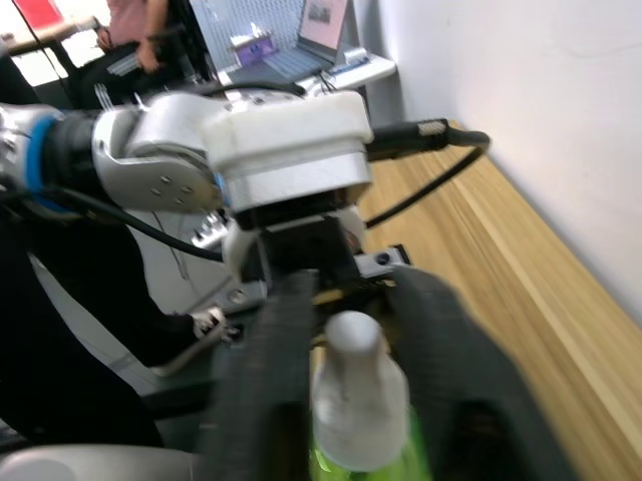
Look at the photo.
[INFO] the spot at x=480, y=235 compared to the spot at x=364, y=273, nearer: the spot at x=364, y=273
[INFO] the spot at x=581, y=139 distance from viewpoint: 320 mm
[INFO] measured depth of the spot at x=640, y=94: 253 mm
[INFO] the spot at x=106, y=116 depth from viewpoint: 217 mm
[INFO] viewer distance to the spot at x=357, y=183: 119 mm
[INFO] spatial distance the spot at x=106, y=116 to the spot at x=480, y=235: 317 mm
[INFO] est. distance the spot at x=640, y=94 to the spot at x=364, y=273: 259 mm
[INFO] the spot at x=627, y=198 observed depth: 286 mm
